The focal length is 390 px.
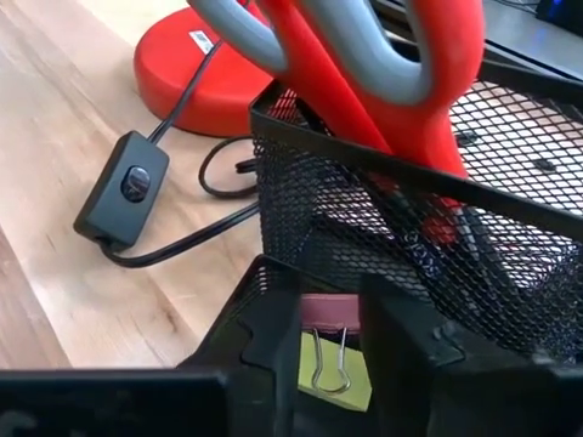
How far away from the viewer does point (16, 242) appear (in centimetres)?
19.5

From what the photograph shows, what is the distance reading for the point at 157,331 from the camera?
16.7cm

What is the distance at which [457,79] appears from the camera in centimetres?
6.3

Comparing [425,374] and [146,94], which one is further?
[146,94]

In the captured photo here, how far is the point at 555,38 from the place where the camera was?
7.117 ft

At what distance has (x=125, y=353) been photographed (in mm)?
161

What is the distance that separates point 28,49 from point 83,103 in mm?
100

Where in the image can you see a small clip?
(326, 346)

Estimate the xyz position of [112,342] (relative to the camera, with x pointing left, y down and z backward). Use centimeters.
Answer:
(7.4, 5.1, -16.3)

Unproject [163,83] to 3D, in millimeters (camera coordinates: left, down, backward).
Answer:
(79, -83, -243)

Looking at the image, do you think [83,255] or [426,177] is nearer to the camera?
[426,177]

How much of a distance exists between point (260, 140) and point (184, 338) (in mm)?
102

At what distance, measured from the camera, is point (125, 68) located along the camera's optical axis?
298mm

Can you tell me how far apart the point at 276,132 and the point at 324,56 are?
0.02 metres

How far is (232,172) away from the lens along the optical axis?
0.23 metres

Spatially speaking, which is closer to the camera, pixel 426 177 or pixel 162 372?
pixel 162 372

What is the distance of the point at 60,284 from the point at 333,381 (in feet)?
0.42

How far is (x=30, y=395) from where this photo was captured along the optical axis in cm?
3.5
